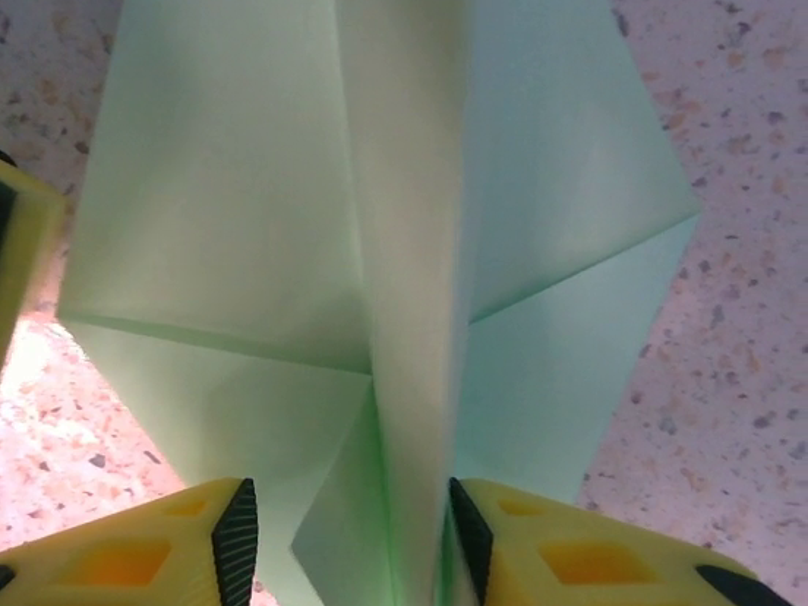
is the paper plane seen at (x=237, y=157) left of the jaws yes
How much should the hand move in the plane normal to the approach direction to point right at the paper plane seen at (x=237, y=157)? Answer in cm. 2.0 cm to the left, 4.9 cm up
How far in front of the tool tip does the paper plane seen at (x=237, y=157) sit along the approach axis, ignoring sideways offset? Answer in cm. roughly 3.2 cm
